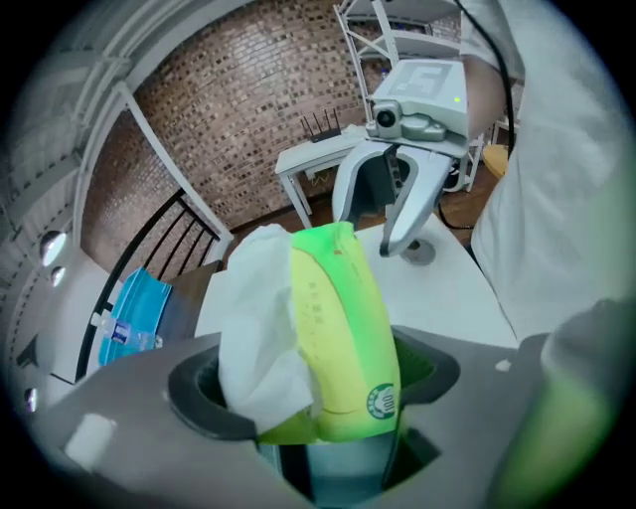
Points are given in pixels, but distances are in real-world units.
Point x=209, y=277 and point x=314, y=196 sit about 1.62 m from each other.
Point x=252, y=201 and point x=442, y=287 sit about 2.04 m from each other.
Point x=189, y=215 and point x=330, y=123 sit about 2.03 m from each other.
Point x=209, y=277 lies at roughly 0.40 m from the camera.
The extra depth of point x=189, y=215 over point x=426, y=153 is 1.50 m.
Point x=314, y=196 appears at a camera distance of 1.78 m.
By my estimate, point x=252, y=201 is 1.79 m from the camera.
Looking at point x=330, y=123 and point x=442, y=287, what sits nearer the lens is point x=442, y=287.
